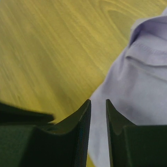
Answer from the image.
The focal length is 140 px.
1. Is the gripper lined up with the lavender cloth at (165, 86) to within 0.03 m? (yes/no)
no
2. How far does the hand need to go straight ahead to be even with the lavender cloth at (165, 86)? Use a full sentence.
Along where the gripper points, the separation between its tips and the lavender cloth at (165, 86) is 0.8 cm.
